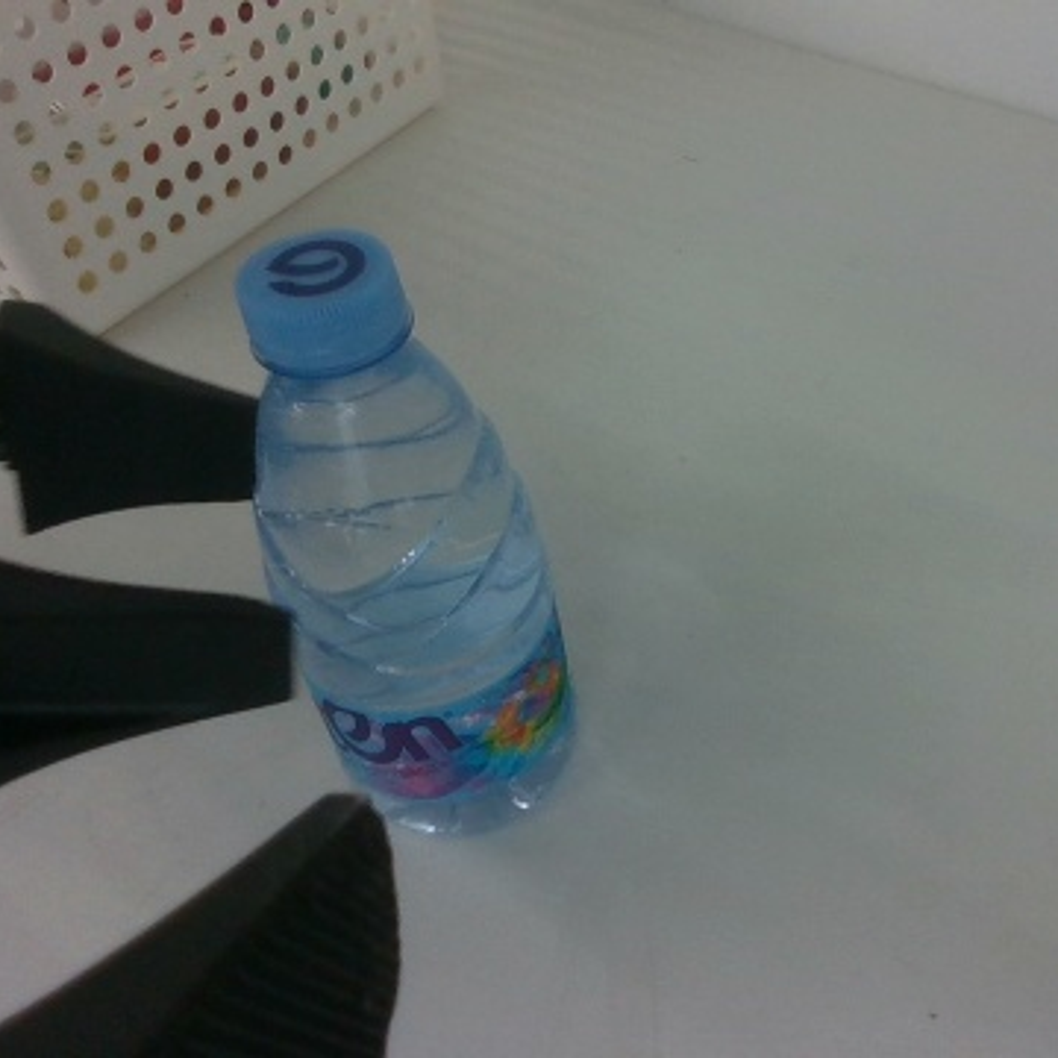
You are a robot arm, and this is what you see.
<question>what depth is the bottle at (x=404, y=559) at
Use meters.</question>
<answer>Roughly 0.290 m</answer>
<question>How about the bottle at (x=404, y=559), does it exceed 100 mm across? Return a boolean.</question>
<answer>False</answer>
